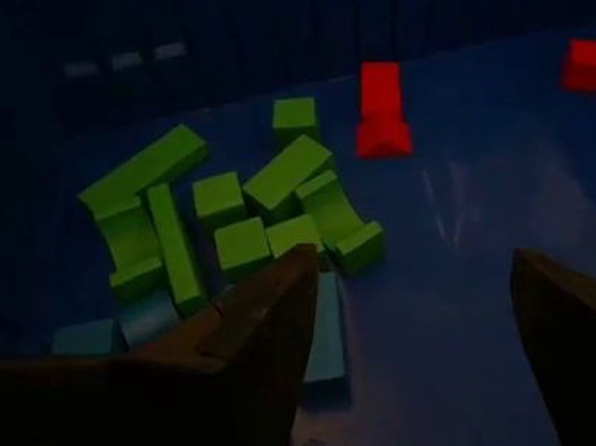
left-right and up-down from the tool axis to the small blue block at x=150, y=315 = 131 mm left, 108 mm down.
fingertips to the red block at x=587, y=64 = 341 mm.
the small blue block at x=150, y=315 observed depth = 267 mm.
